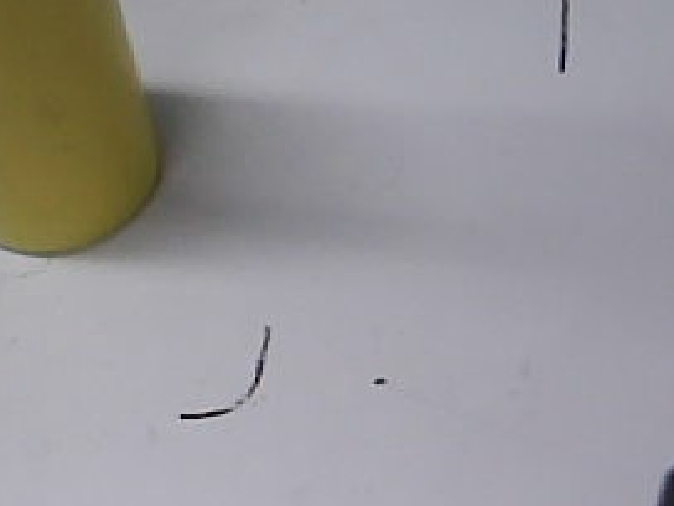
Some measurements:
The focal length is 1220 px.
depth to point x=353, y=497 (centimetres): 33
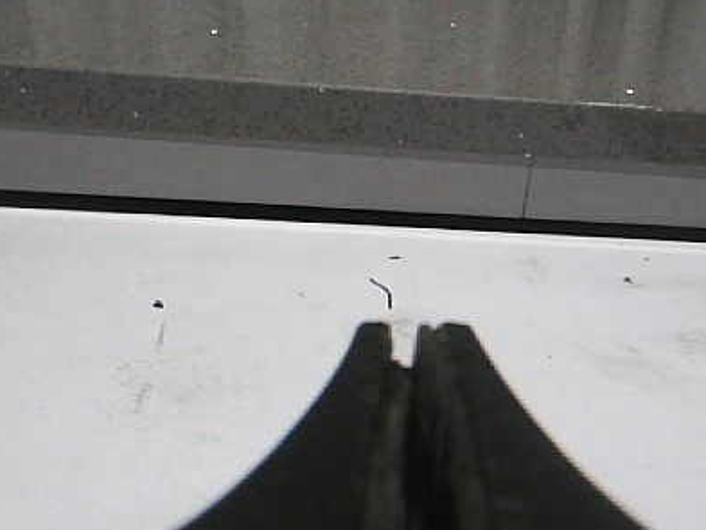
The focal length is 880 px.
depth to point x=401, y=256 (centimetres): 56
